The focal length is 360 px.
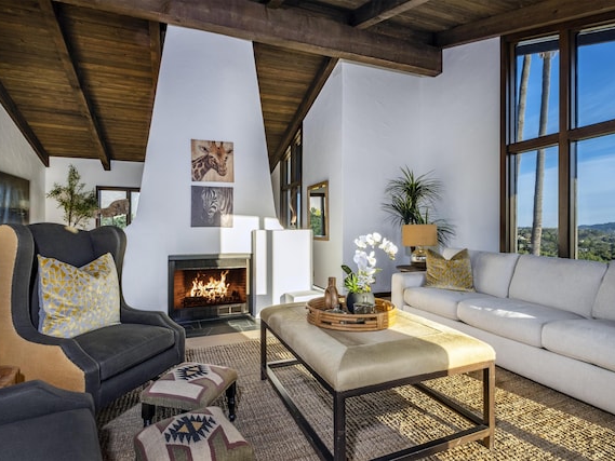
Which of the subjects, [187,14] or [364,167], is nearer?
[187,14]

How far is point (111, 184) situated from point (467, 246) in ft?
23.8

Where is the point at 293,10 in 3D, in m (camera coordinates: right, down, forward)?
(-0.17, -2.61, 4.23)

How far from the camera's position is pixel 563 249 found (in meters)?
3.79

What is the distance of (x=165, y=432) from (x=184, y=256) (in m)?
2.89

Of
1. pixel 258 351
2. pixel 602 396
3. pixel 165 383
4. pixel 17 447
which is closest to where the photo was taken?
pixel 17 447

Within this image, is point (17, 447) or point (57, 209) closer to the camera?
point (17, 447)

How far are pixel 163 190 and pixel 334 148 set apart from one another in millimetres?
2646

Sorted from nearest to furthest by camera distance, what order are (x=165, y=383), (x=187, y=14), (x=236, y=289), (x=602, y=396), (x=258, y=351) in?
1. (x=165, y=383)
2. (x=602, y=396)
3. (x=258, y=351)
4. (x=187, y=14)
5. (x=236, y=289)

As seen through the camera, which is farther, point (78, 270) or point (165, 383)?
point (78, 270)

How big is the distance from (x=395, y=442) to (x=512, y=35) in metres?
4.67

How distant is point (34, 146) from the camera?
661 cm

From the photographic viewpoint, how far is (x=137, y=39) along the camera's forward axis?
4805 mm

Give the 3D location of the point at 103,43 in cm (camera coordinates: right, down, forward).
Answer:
(-278, -254, 479)

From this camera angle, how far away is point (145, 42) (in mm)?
4847

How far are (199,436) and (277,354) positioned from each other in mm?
1757

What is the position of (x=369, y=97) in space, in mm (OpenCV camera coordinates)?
(931, -2017, 5464)

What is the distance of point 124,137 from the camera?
705 centimetres

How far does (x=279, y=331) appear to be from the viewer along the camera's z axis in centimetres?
217

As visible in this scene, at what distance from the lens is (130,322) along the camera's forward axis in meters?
2.37

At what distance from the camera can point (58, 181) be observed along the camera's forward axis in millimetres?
7331

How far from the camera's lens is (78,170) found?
750 cm

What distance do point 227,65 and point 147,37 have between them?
51.6 inches
